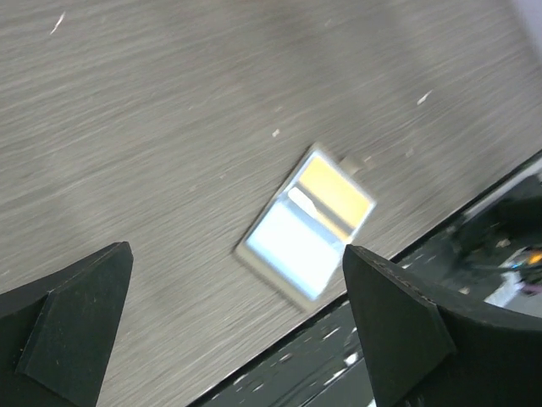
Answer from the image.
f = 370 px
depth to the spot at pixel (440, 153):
50.1 cm
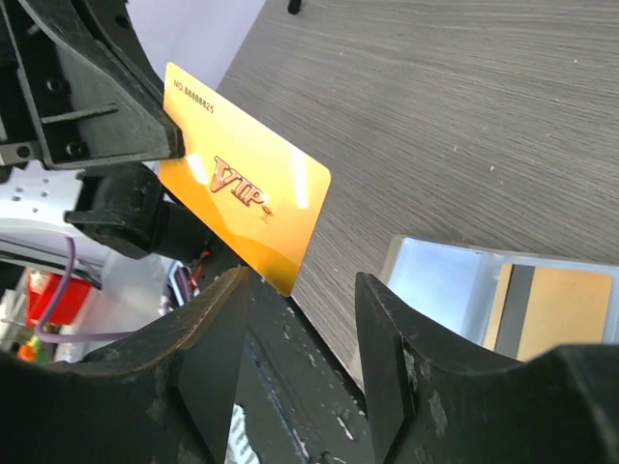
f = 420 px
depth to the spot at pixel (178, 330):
8.9 cm
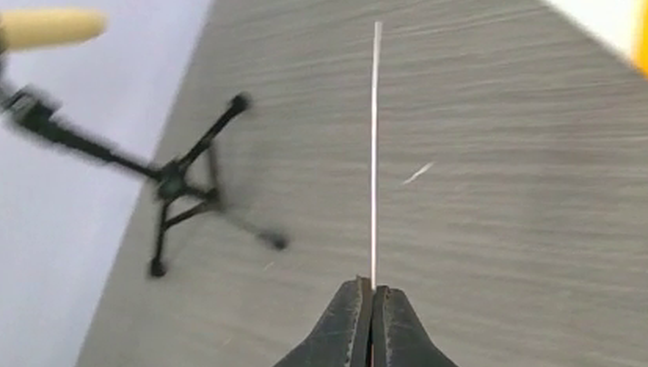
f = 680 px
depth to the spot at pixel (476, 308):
39.0 cm
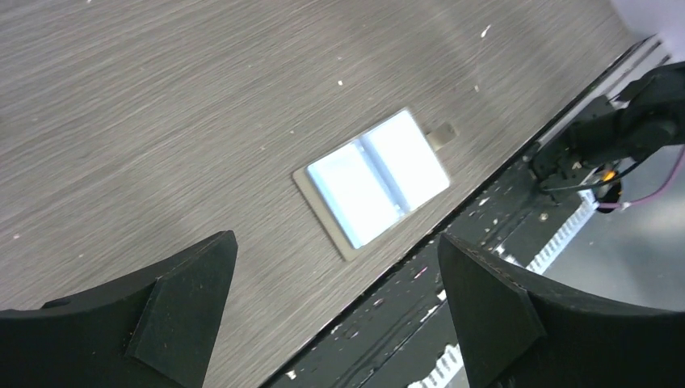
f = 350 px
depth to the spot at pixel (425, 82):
41.6 cm
